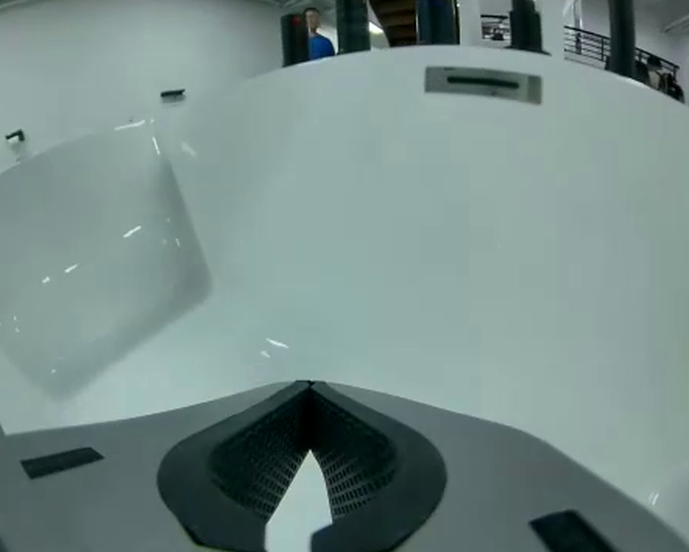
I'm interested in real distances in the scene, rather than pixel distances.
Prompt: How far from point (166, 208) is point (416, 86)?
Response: 59 cm

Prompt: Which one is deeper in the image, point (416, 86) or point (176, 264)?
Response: point (176, 264)

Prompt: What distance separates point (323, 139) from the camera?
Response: 27 cm

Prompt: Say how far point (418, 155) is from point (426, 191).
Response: 4 cm

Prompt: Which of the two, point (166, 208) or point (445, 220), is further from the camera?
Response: point (166, 208)

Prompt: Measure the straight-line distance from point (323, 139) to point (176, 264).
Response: 48 cm

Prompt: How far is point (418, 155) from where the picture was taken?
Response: 22 cm

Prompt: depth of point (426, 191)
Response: 24 cm

